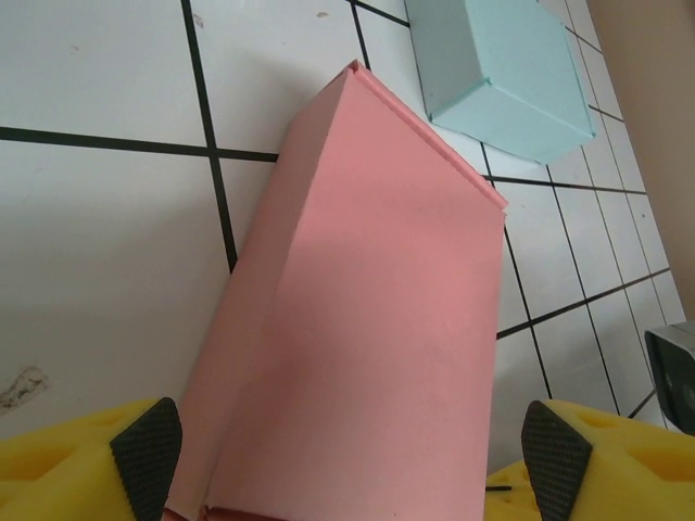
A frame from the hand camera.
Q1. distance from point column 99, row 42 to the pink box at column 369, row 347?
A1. approximately 5.2 inches

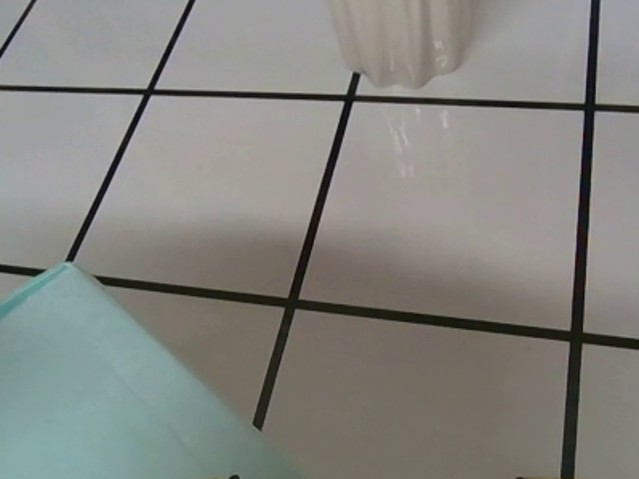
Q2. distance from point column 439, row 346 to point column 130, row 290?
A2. approximately 4.8 inches

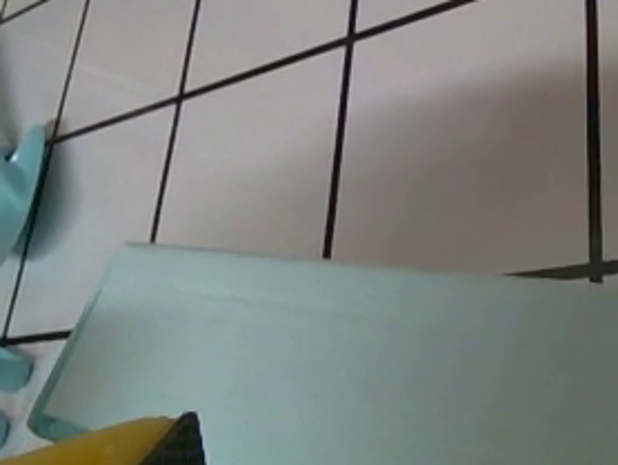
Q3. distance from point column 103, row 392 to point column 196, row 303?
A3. approximately 1.0 inches

